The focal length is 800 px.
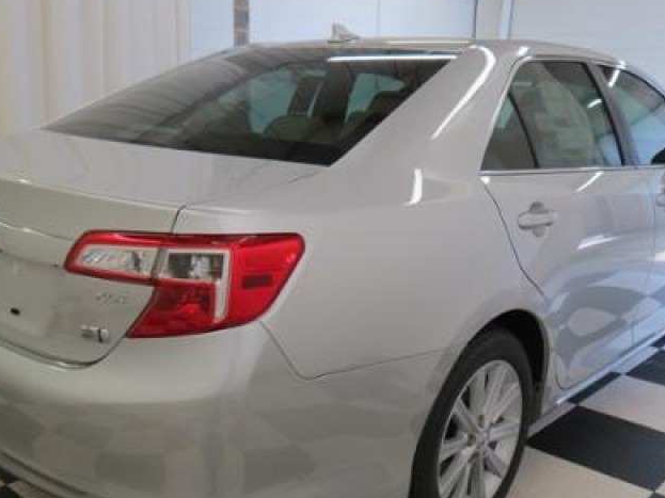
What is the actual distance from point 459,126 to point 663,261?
1.14 m

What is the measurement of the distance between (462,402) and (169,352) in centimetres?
71

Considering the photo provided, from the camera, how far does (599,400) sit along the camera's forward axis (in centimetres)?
263

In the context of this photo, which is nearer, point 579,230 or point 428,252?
point 428,252

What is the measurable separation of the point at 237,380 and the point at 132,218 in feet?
0.95

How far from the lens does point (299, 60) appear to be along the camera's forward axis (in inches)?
77.5

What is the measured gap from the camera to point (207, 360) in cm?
115

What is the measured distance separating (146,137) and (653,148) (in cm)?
159

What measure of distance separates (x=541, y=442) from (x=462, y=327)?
94cm

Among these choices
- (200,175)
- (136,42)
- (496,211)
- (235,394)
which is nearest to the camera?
(235,394)

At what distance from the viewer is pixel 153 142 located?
1.62m

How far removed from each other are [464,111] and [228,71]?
65 cm

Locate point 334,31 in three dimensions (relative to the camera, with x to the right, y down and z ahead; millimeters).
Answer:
(5, -611, 2261)

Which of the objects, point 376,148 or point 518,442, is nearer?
point 376,148

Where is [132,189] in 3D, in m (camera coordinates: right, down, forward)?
(-0.32, -0.09, 1.26)

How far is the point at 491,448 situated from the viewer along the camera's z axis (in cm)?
176

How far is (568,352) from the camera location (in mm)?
1984

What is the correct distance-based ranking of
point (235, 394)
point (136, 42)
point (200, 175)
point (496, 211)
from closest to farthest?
point (235, 394) → point (200, 175) → point (496, 211) → point (136, 42)

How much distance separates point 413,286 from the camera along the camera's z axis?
1.40 m

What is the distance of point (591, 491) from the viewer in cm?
202

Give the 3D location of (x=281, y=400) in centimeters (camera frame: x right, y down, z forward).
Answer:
(-8, 23, 120)

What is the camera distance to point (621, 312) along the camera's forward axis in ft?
7.31
